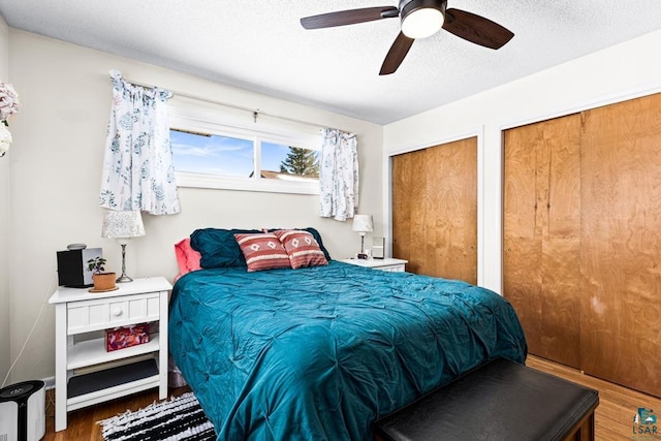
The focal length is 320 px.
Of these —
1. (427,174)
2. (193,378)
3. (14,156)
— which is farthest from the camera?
(427,174)

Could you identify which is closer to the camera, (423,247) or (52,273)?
(52,273)

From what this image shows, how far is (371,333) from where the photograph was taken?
123 centimetres

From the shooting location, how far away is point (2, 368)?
80.0 inches

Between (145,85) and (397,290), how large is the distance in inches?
98.4

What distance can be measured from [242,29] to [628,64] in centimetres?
271

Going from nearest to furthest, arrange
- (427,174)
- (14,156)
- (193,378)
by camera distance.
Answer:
(193,378) < (14,156) < (427,174)

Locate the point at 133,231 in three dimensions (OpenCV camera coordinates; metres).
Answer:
(-1.32, 0.08, 2.16)

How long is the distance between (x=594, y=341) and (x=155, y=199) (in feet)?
11.7

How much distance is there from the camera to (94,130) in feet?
7.91

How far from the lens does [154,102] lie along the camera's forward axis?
2.59 meters

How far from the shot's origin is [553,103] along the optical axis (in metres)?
2.68

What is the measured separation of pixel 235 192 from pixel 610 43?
3.18m

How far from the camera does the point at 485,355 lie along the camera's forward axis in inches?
63.0

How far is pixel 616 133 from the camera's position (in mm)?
2350

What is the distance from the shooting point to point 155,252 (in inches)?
103

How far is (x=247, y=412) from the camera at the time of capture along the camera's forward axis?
43.8 inches

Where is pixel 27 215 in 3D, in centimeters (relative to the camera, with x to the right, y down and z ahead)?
(-205, -3, 218)

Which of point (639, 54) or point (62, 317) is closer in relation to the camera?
point (62, 317)

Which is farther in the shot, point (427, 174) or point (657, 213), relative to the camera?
point (427, 174)

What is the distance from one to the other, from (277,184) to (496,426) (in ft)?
8.90

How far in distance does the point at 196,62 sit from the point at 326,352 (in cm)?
253

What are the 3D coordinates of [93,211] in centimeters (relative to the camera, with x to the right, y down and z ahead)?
(-176, -7, 240)
